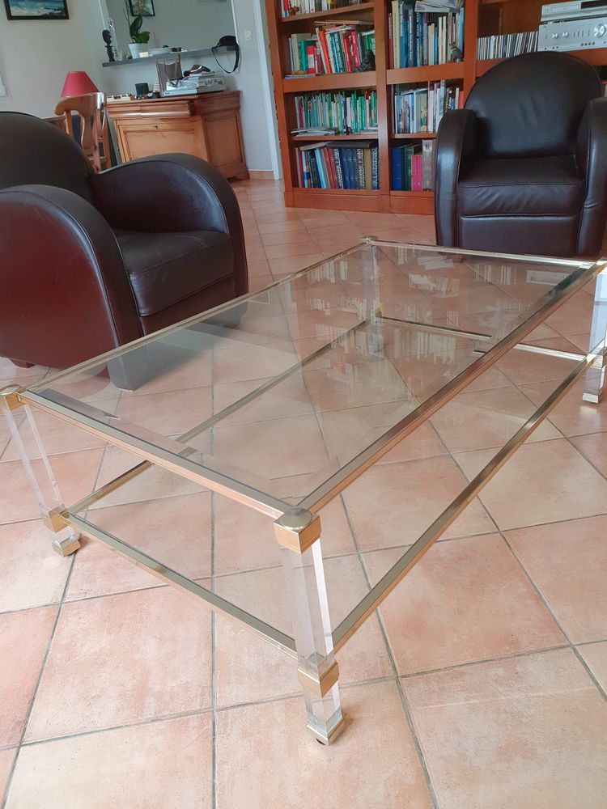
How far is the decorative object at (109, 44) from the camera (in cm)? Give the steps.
Edges: (105, 29), (113, 62)
Actual span: about 41.2 cm
Span in pixels = sqrt((113 - 105)^2 + (62 - 29)^2) = 34 px
Focal length: about 610 px
Depth = focal length * actual span / span in pixels = 610 * 41.2 / 34 = 739.2 cm
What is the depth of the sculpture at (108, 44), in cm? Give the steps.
Edges: (105, 29), (113, 62)
Actual span: about 40.8 cm
Span in pixels = sqrt((113 - 105)^2 + (62 - 29)^2) = 34 px
Depth = focal length * actual span / span in pixels = 610 * 40.8 / 34 = 732.0 cm
